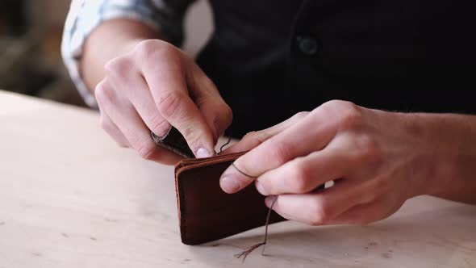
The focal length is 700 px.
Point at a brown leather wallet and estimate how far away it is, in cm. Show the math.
Position in the image: (209, 195)
Edge pixels: (152, 132), (243, 231)
Apparent span = sqrt((243 - 152)^2 + (231 - 132)^2) = 134 px
True span: about 8.5 cm
Depth = focal length * true span / apparent span = 700 * 8.5 / 134 = 44.4 cm
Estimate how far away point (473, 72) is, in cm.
58.3
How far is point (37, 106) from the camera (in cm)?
59.2
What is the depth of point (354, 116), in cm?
41.7
